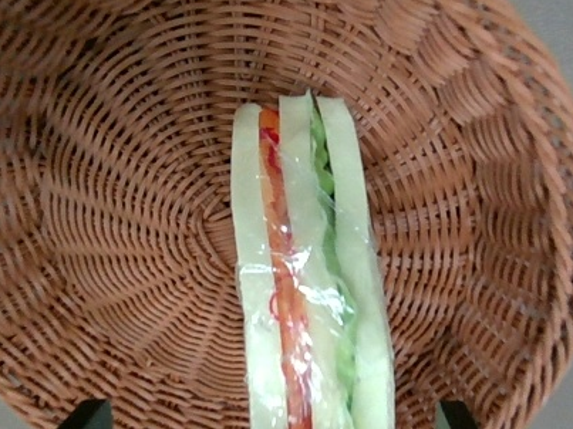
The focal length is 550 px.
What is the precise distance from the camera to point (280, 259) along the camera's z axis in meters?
0.19

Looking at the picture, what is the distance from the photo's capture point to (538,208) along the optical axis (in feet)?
0.66

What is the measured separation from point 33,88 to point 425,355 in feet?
0.74

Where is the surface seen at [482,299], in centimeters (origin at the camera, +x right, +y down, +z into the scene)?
(9.0, 3.9, 24.6)

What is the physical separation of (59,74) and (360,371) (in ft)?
0.61

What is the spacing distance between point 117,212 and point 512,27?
0.640 feet

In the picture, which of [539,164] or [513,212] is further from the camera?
[513,212]

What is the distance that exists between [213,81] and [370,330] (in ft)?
0.41

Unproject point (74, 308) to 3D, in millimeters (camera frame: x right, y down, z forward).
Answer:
(-115, 52, 306)

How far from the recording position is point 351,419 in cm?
17.7

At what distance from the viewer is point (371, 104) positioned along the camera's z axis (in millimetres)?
229

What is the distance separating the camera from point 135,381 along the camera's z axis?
31.1 centimetres

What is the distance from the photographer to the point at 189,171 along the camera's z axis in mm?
258

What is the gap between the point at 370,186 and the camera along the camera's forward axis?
0.789 ft

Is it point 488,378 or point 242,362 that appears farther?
point 242,362

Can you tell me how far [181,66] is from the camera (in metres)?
0.24

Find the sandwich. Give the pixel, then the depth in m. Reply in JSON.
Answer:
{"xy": [309, 326], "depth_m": 0.183}

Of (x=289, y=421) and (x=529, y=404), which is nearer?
(x=289, y=421)
